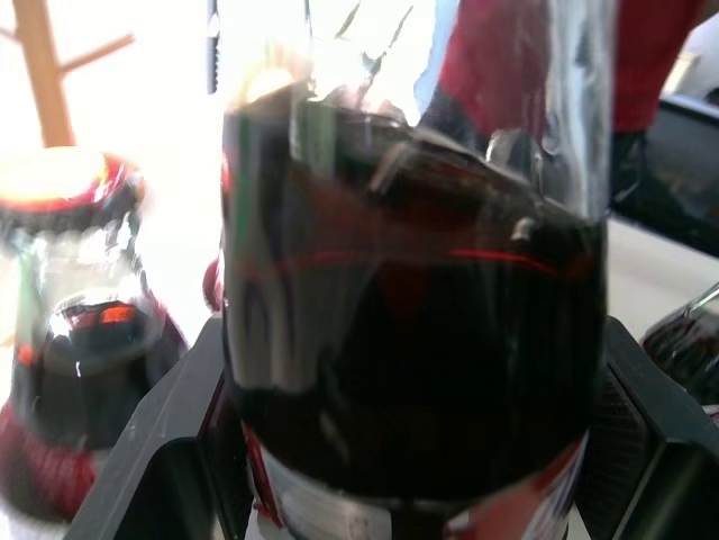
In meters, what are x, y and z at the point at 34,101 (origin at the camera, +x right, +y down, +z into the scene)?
(-0.266, -0.139, 0.358)

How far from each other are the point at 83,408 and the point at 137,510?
0.083 meters

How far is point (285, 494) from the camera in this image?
0.061 meters

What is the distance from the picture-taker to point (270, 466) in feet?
0.201

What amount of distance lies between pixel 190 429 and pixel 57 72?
1.332 ft

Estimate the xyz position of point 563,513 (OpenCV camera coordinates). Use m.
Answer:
(0.031, 0.037, 0.067)

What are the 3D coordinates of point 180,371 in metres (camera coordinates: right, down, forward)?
(-0.028, 0.016, 0.070)

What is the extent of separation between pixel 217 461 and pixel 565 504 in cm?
5.2

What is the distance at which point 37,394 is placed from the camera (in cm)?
12.2

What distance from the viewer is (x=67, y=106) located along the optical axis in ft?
1.214

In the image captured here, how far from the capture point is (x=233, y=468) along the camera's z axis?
6.6 cm

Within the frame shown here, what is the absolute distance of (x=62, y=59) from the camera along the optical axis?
0.354 m

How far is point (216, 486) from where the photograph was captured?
6.4 centimetres

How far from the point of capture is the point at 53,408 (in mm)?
122

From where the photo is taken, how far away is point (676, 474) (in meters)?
0.058
